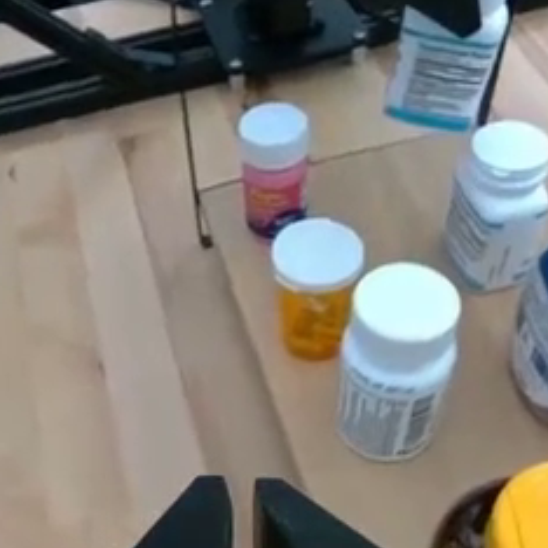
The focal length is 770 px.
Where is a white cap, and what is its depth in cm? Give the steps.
Location: (317, 244)
Edge pixels: (272, 255), (364, 255)
Apparent size = 364 - 272 = 92 px
Physical size ≈ 4.4 cm
Distance = focal length * physical size / apparent size = 770 * 4.4 / 92 = 36.8 cm
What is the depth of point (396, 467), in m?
0.37
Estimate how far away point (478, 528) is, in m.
0.23
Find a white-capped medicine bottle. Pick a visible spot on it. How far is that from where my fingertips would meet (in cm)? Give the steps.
Where the fingertips would meet: pixel (249, 509), depth ≈ 10.9 cm
White-capped medicine bottle: pixel (406, 300), depth ≈ 31.2 cm
Forward = object depth - fingertip depth = 31.2 - 10.9 = 20.3 cm
Right of the fingertips ≈ 8.4 cm
Down from the fingertips ≈ -5.1 cm
Straight-line distance = sqrt(forward^2 + right^2 + down^2) = sqrt(20.3^2 + 8.4^2 + (-5.1)^2) = 22.6 cm
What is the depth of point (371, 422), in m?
0.35
